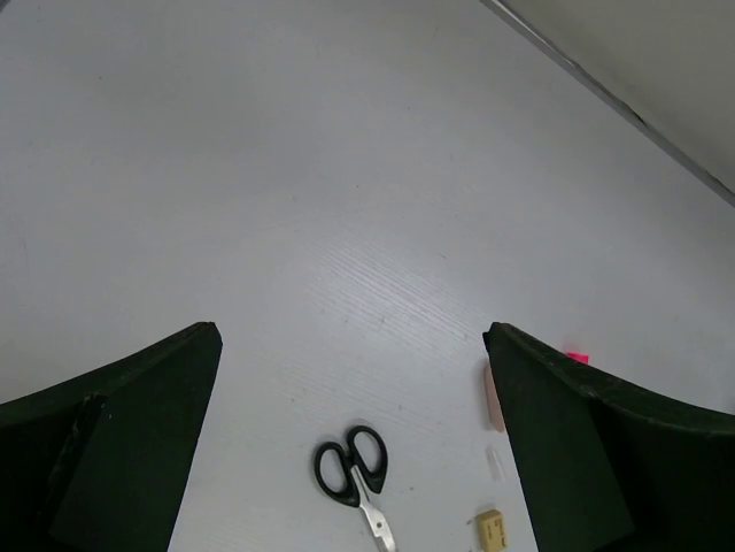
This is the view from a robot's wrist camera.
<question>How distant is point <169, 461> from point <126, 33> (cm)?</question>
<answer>It comes to 37.2 centimetres.</answer>
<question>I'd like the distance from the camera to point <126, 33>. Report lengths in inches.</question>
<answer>14.0 inches or so.</answer>
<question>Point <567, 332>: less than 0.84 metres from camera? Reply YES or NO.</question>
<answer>YES.</answer>
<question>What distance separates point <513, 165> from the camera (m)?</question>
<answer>Somewhere near 0.475 metres.</answer>
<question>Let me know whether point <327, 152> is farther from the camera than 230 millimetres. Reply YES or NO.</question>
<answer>YES.</answer>
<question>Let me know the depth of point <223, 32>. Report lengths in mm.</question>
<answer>It's about 382 millimetres away.</answer>
